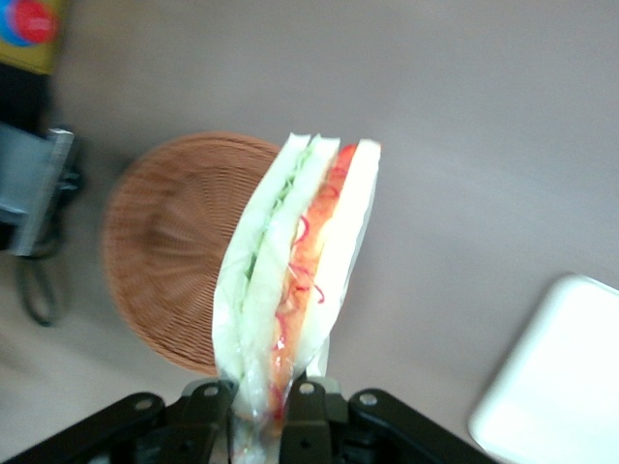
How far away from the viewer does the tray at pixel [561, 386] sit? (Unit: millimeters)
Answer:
It's roughly 489 mm from the lens.
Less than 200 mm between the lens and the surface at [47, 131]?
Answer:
nope
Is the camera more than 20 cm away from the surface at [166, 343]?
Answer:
yep
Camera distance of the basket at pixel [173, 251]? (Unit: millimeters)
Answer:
Depth: 488 mm.
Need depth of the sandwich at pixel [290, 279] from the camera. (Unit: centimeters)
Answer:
The sandwich at pixel [290, 279] sits about 14 cm away.
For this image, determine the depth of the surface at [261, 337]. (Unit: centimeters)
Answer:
It's 13 cm away.
